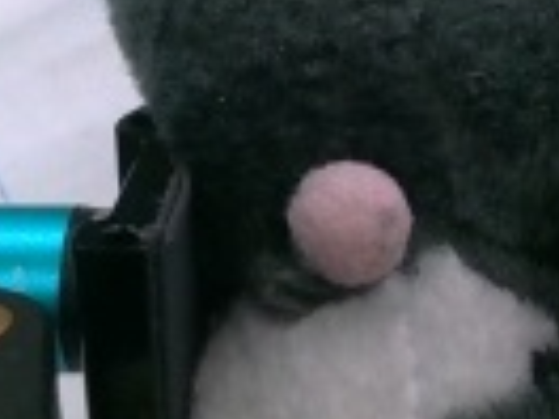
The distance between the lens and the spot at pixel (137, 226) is 7.8 cm.
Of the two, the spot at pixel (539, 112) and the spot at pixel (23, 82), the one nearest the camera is the spot at pixel (539, 112).
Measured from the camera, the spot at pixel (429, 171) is 7.9 cm away.
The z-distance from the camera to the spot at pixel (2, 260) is 8.2 cm.
